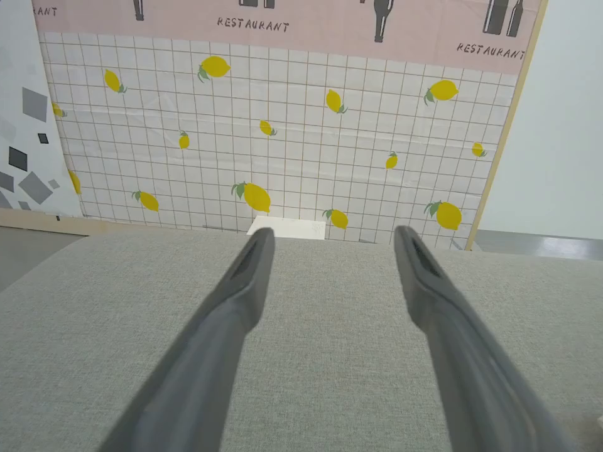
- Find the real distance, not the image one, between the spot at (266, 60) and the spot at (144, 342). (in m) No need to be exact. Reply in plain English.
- From the spot at (266, 60) to the spot at (144, 342) it is 0.72m.
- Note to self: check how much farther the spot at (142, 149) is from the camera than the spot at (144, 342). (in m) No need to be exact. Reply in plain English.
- The depth of the spot at (142, 149) exceeds that of the spot at (144, 342) by 0.64m.
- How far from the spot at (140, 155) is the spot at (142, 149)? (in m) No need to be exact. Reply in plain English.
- As the crow flies, the spot at (142, 149) to the spot at (140, 155) is 0.02m.
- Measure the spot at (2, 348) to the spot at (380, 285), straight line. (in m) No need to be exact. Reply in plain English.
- In the real scene, the spot at (2, 348) and the spot at (380, 285) are separated by 0.36m, point to point.
